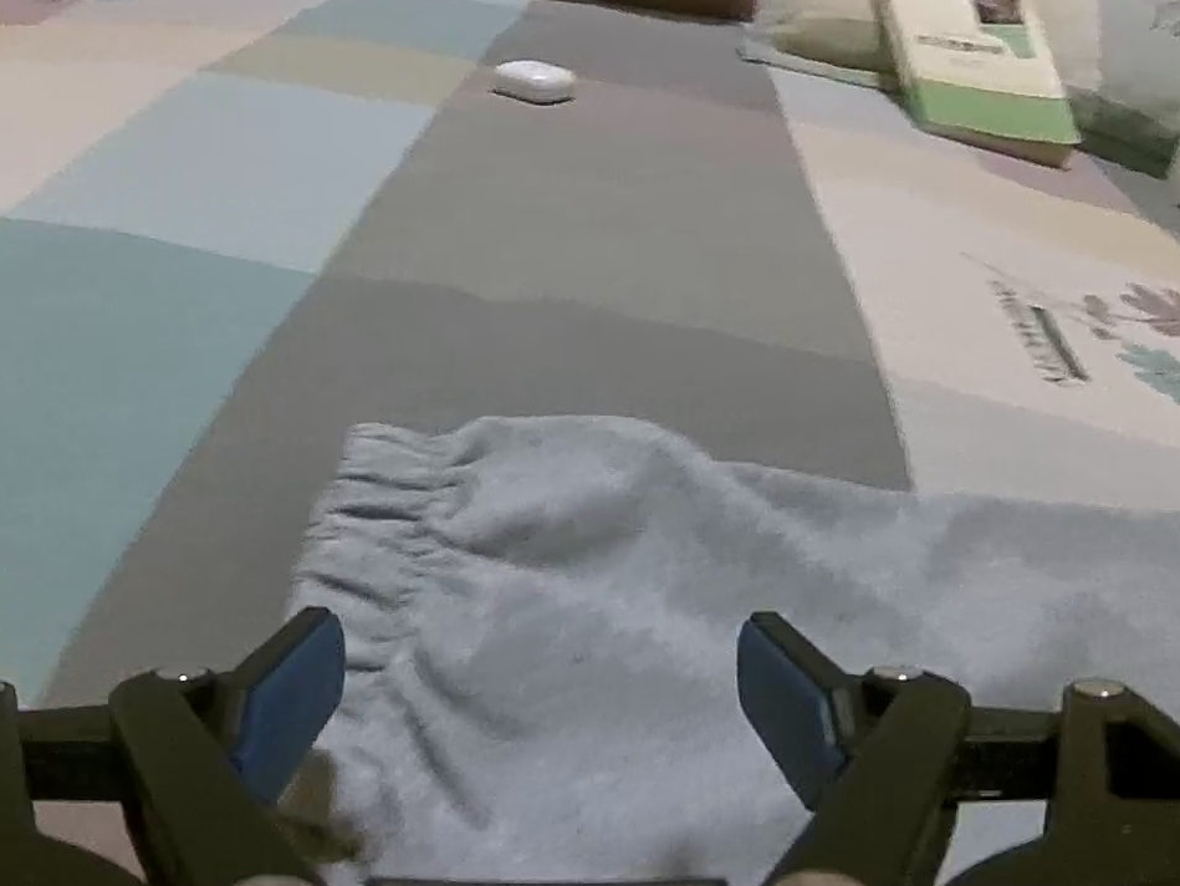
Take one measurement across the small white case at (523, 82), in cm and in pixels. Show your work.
Physical size ≈ 5.8 cm
Opposite edges: (491, 82), (576, 82)
Size in pixels = 576 − 491 = 85 px
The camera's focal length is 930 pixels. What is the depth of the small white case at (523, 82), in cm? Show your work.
Depth = focal length × physical size / size in pixels = 930 × 5.8 / 85 = 63.5 cm
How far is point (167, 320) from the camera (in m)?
0.33
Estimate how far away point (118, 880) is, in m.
0.06
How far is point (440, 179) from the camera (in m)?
0.47
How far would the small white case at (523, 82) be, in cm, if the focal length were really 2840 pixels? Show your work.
Depth = focal length × physical size / size in pixels = 2840 × 5.8 / 85 = 193.8 cm
